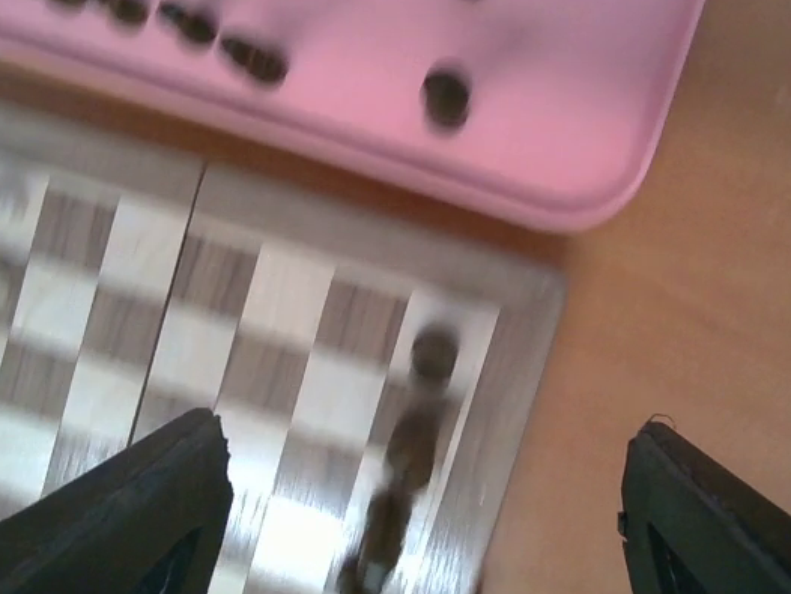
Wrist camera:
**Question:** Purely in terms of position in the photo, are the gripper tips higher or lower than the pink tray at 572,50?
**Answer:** lower

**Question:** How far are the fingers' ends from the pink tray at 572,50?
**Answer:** 19 cm

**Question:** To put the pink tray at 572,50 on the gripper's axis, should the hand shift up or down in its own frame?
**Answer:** up

